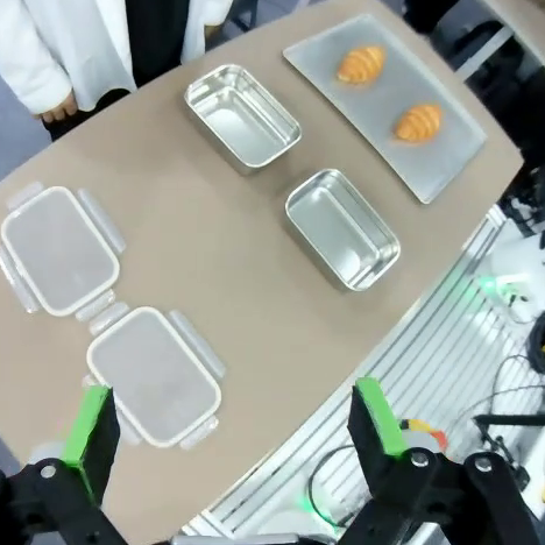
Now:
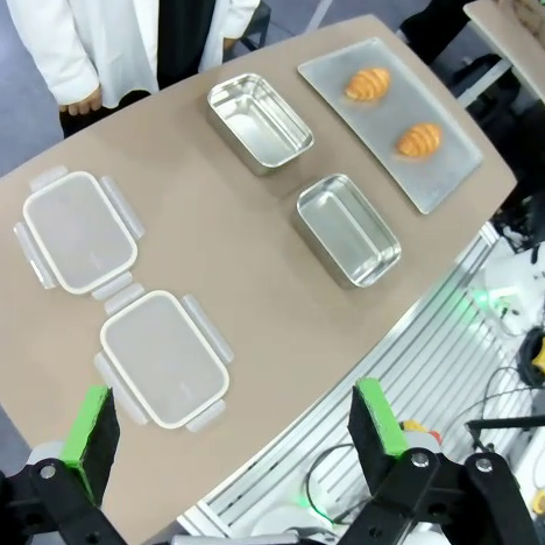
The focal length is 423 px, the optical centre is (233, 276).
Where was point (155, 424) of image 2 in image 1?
[148, 443]
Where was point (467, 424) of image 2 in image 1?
[474, 418]
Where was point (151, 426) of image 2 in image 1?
[144, 446]
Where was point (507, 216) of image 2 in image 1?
[514, 188]
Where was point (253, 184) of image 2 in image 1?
[239, 185]
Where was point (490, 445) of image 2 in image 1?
[499, 438]
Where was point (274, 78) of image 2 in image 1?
[256, 67]
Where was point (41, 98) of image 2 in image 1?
hidden
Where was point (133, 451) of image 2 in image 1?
[127, 471]
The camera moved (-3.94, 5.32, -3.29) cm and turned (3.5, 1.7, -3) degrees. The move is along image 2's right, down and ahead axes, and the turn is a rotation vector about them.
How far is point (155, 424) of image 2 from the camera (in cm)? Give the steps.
In image 1: (148, 443)
Lens distortion: too large to triangulate
Estimated depth ≈ 57.9 cm
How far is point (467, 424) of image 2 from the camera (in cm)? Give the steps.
In image 1: (474, 418)
Lens distortion: too large to triangulate
Estimated depth ≈ 79.4 cm
